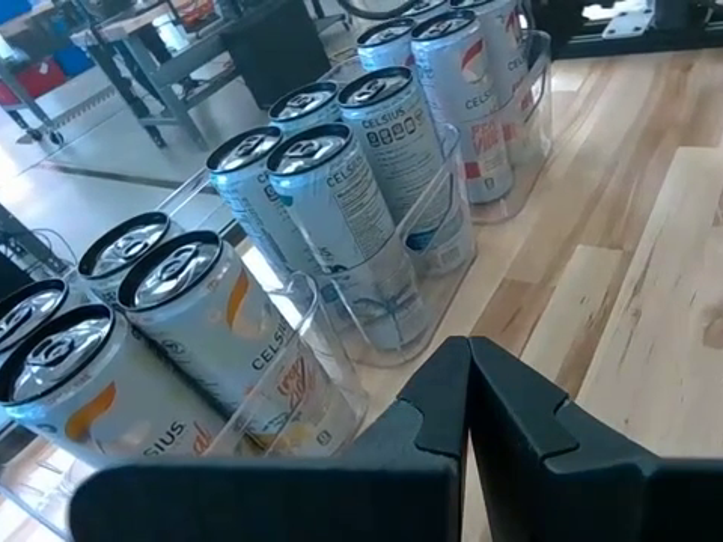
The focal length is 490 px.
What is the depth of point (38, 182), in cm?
381.4
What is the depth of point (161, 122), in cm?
351.9
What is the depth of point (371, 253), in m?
0.31
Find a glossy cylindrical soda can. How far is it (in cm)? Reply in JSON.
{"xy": [386, 115], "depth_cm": 31.2}
